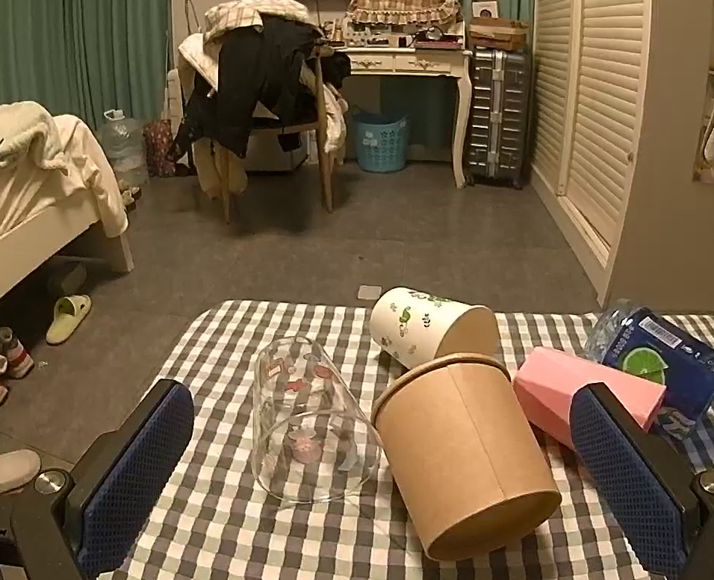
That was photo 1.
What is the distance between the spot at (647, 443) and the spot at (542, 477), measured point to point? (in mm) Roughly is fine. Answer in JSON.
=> {"value_mm": 127}
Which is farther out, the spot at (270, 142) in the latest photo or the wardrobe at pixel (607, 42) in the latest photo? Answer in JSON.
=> {"value": "spot at (270, 142) in the latest photo"}
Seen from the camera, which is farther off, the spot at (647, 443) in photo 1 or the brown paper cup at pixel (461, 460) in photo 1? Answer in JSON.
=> {"value": "brown paper cup at pixel (461, 460) in photo 1"}
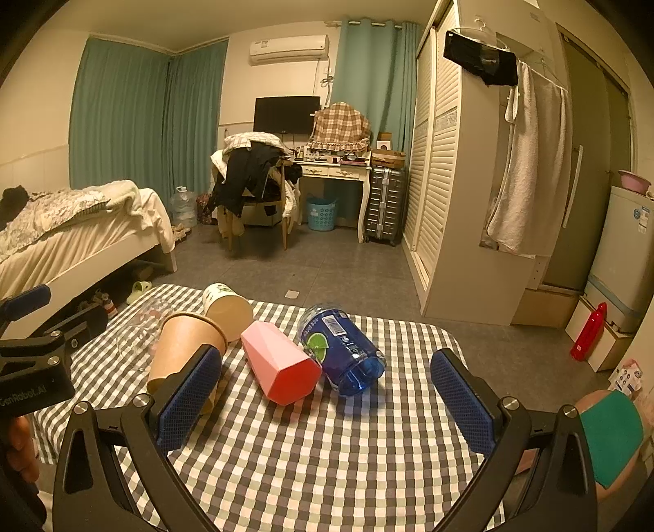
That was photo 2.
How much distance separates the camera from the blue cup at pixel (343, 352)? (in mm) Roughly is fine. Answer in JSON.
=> {"value_mm": 249}
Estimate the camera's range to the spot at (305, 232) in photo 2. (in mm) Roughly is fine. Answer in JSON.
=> {"value_mm": 2422}
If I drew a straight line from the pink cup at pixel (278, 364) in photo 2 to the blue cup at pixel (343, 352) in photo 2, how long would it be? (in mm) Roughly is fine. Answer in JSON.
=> {"value_mm": 68}
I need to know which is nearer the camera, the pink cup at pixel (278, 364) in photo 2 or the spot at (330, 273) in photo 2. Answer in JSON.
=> {"value": "pink cup at pixel (278, 364) in photo 2"}
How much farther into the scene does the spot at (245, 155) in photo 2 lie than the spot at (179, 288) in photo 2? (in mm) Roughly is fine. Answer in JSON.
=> {"value_mm": 957}
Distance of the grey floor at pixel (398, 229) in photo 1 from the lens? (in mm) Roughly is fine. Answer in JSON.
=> {"value_mm": 1807}
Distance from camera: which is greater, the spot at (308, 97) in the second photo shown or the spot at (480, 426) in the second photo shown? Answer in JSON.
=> {"value": "spot at (308, 97) in the second photo shown"}
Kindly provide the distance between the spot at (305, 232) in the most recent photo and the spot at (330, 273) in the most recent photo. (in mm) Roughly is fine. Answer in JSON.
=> {"value_mm": 866}
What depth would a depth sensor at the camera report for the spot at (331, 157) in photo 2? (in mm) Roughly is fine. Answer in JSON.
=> {"value_mm": 2119}
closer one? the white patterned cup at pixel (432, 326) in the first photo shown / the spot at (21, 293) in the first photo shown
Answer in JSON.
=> {"value": "white patterned cup at pixel (432, 326) in the first photo shown"}
